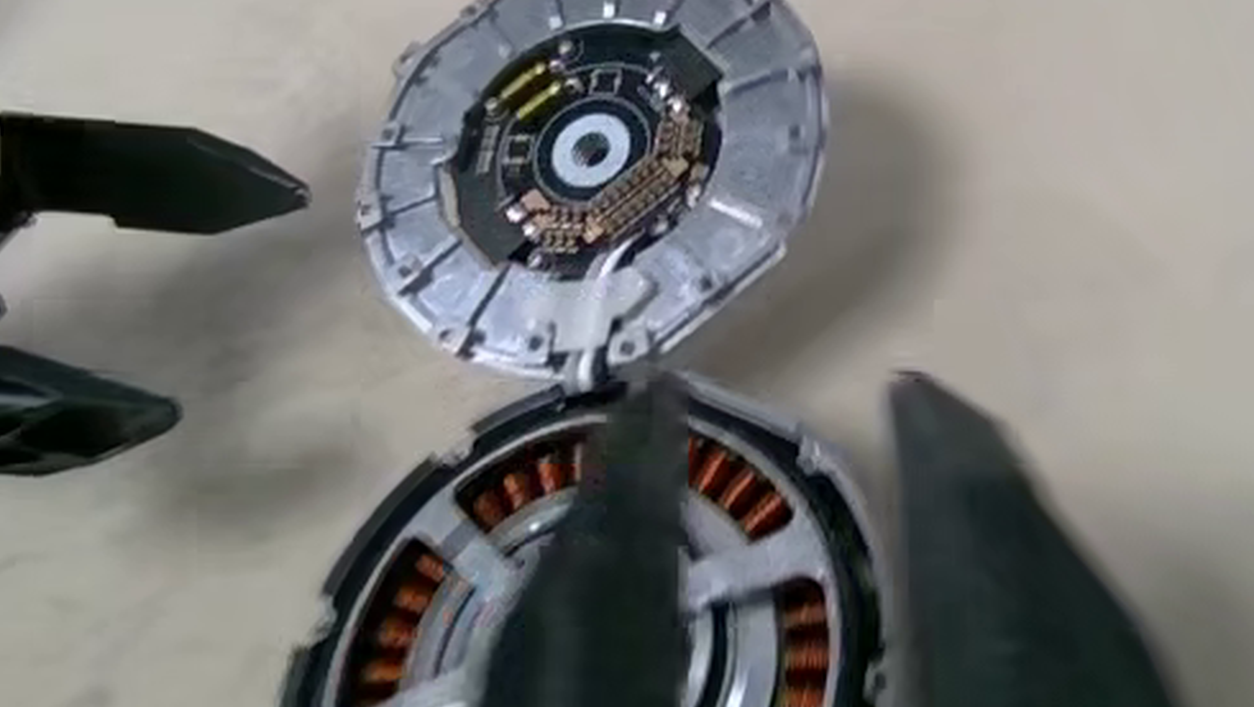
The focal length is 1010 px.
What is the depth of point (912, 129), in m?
0.206
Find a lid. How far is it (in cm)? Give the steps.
Pixel: (600, 149)
Edges: (400, 306), (788, 7)
Apparent span = √((788 - 400)² + (306 - 7)²) = 490 px
True span ≈ 8.2 cm
Distance = focal length × true span / apparent span = 1010 × 8.2 / 490 = 16.9 cm
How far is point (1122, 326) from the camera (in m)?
0.160
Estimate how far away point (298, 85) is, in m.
0.324
